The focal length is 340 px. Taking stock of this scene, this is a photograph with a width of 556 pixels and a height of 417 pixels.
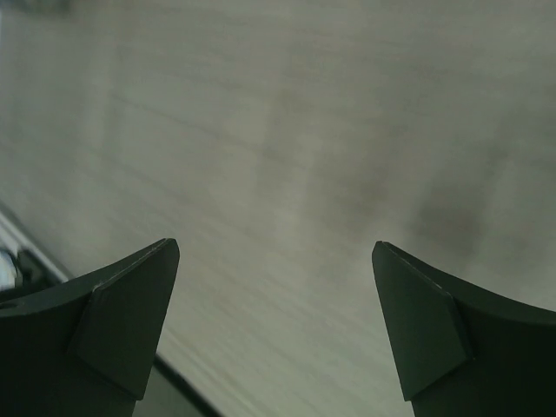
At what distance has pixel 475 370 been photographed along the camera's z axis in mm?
72

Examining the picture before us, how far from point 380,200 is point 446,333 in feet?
0.431

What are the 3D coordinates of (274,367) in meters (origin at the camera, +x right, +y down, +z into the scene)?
(-0.003, 0.124, 0.265)

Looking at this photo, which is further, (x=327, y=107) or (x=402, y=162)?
(x=327, y=107)

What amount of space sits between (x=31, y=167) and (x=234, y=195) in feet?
1.201

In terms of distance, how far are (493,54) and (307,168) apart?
0.121m

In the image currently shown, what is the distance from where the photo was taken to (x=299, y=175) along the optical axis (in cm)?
24.0

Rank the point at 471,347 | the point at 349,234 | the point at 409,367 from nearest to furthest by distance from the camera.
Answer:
the point at 471,347
the point at 409,367
the point at 349,234

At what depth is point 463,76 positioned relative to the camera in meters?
0.180

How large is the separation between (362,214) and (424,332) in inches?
4.87

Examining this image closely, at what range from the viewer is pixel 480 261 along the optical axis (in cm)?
18.2

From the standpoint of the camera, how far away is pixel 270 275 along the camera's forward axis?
0.852ft

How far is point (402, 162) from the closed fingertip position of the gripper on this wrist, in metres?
0.102

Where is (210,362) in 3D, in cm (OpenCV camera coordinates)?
(-6.2, 13.9, 30.4)

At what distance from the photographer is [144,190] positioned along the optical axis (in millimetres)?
336

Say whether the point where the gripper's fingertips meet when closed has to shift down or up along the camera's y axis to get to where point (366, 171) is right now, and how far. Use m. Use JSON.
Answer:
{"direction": "up", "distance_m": 0.041}

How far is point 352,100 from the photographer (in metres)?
0.214

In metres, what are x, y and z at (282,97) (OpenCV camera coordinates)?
(0.002, -0.079, 0.242)

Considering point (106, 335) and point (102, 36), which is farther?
point (102, 36)

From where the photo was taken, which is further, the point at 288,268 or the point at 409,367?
the point at 288,268

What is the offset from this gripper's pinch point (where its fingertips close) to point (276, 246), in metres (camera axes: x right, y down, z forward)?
(0.001, 0.011, 0.105)

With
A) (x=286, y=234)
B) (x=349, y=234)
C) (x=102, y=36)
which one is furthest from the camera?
(x=102, y=36)

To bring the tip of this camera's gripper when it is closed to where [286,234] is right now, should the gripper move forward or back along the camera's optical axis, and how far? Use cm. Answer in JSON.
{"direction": "forward", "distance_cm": 10.0}

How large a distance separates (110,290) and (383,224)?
162 mm

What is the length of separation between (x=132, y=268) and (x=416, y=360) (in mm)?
92

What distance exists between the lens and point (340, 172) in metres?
0.222

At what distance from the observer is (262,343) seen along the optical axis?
269mm
